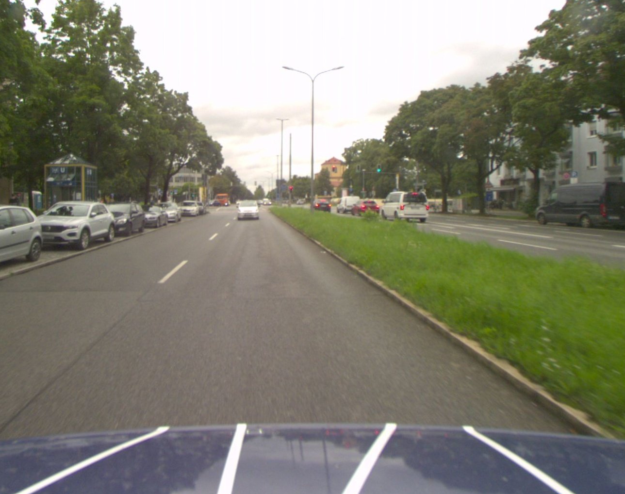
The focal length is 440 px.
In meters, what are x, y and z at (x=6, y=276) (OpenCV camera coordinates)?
(-6.87, 0.70, 9.00)

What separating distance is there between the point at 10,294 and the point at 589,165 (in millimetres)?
48149

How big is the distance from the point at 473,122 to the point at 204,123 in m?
27.0

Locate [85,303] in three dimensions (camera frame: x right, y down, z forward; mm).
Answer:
(-3790, 949, 6918)

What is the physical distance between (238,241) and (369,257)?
818 centimetres

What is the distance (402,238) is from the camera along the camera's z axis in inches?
526

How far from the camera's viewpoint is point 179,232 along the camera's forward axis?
20.8m

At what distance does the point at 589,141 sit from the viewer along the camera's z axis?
43941 millimetres

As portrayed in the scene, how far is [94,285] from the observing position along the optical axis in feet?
27.5

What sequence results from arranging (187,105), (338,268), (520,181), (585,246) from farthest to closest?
(520,181), (187,105), (585,246), (338,268)

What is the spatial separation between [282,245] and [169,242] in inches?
187

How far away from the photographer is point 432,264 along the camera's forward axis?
867cm

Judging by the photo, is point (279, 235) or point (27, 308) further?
point (279, 235)

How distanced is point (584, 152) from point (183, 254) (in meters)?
43.4

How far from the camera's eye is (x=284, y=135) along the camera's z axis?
205ft

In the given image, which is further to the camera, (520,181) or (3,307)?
(520,181)

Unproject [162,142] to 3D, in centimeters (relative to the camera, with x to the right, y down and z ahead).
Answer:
(-1341, -914, 3671)

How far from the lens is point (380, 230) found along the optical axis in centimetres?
1538

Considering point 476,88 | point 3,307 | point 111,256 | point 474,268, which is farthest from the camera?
point 476,88

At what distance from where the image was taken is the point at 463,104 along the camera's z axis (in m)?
43.9

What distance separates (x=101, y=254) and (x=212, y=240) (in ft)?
15.7

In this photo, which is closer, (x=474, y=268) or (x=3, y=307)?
(x=3, y=307)

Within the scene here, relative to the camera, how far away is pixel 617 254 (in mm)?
14117
